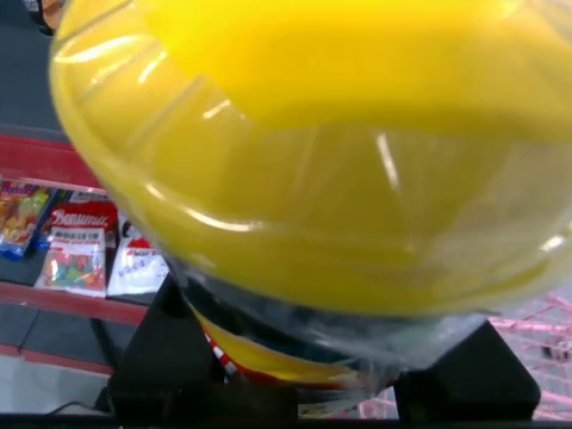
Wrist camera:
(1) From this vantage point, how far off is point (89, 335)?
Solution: About 102.6 cm.
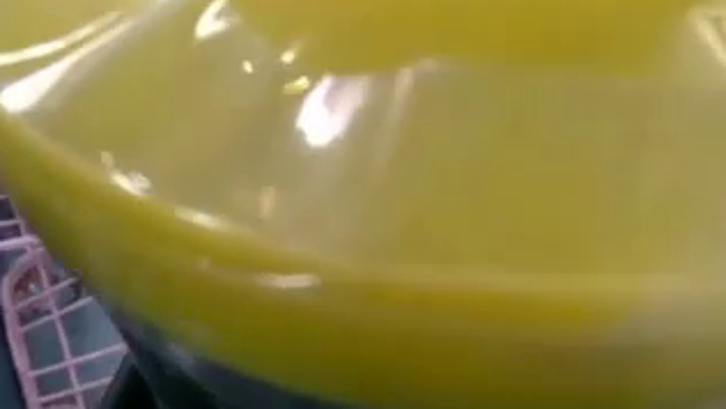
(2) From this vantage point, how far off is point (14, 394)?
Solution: About 94.7 cm.
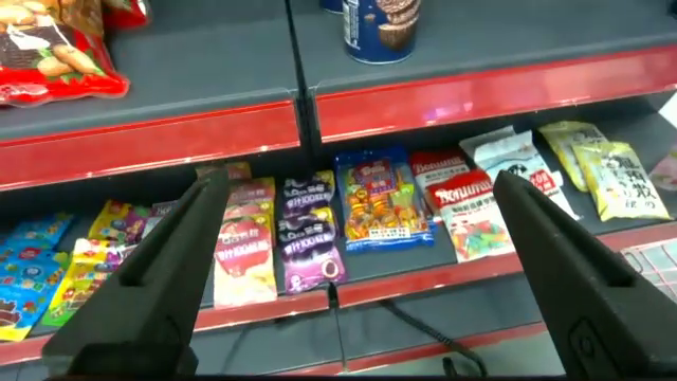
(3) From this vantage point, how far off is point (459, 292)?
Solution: About 101.1 cm.
